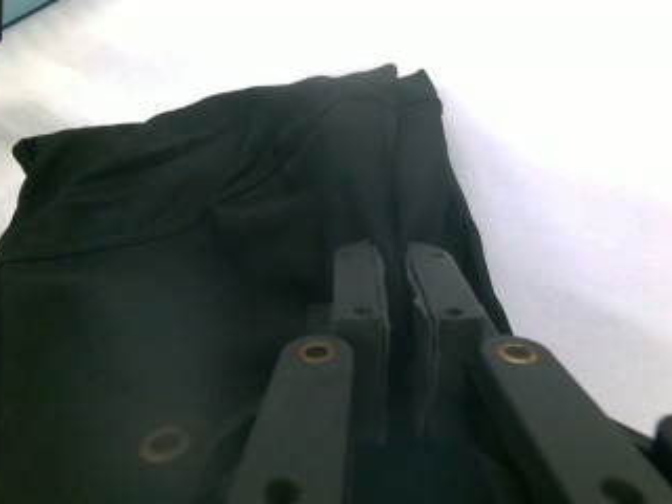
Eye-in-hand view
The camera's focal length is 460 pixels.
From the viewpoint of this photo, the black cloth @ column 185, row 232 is 183 mm away.
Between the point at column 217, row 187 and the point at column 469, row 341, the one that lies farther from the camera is the point at column 217, row 187.
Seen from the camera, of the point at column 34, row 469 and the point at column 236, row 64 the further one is the point at column 236, row 64.
